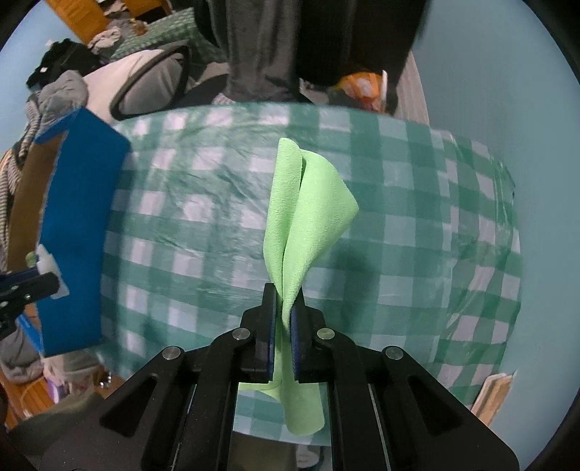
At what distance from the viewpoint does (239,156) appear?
0.763 ft

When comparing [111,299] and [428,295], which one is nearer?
[428,295]

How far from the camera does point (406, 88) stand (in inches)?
26.18

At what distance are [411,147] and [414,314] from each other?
0.18 metres

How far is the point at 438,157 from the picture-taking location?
7.98 inches

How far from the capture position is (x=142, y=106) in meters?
0.79

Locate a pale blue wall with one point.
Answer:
[507,91]

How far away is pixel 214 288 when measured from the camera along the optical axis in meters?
0.21

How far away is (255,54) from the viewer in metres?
0.40

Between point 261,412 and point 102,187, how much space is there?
34.0cm

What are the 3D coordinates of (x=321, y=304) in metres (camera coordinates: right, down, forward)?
(0.038, 0.064, 0.198)

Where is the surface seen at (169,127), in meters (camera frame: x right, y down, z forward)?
(-0.152, -0.148, 0.254)

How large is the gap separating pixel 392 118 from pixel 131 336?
418 millimetres

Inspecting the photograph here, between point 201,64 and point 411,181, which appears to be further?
point 201,64

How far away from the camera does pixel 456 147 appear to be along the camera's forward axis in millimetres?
200

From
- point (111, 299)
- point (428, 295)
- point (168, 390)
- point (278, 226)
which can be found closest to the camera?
point (168, 390)

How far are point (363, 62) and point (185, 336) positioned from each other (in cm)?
112.1

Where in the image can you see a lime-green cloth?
(307,210)

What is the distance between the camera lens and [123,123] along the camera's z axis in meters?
0.27
